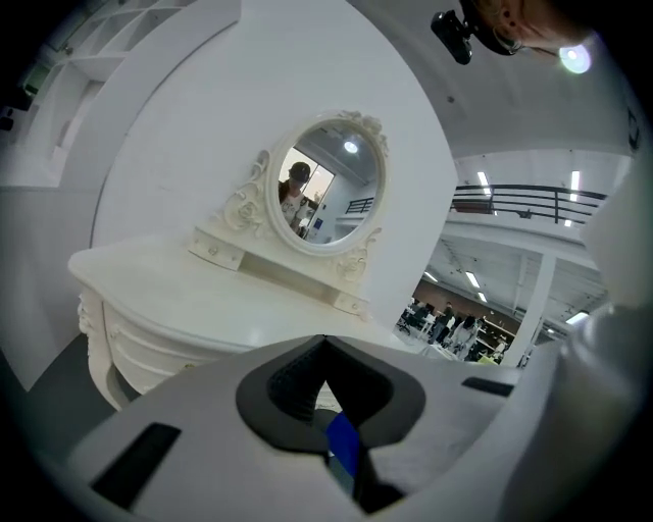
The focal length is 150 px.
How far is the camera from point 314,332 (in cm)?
37.1

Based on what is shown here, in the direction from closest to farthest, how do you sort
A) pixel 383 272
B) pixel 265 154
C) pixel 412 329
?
pixel 265 154 → pixel 383 272 → pixel 412 329

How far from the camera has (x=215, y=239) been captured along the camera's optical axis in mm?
394

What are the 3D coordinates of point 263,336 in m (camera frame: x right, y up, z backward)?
(-0.114, -0.141, -0.264)

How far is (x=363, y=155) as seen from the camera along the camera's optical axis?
0.631 m

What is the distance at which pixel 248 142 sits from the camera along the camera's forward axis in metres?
0.457

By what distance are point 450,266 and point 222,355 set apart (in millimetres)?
5585

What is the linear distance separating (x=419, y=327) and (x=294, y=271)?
242.04 inches

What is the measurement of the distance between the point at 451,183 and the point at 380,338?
1290 millimetres

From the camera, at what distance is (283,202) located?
563mm

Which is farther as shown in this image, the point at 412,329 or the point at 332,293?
the point at 412,329

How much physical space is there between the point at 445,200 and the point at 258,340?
4.561 feet

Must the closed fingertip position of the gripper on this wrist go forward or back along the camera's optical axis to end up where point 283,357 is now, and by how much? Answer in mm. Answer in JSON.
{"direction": "back", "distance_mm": 33}

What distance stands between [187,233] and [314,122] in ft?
2.167

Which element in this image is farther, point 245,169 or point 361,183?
point 361,183

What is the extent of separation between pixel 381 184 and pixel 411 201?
246 mm

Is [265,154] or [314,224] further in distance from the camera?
[314,224]

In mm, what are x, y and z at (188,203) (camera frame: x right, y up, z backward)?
(-506, 220, -444)

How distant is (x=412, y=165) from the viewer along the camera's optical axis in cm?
72.5

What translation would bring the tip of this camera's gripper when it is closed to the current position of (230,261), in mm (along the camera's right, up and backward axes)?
(-298, 56, -323)

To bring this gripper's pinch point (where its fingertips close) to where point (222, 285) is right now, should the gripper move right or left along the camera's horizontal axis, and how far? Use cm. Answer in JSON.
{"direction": "left", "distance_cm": 26.6}

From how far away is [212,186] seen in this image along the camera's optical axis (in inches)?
18.11

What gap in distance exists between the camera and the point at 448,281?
4.759 m

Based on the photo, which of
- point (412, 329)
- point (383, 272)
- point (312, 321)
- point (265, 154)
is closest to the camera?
point (312, 321)

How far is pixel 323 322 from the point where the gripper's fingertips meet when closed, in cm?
37.1

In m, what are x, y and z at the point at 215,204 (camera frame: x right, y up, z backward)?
(-0.398, 0.214, -0.481)

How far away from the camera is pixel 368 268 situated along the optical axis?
2.501ft
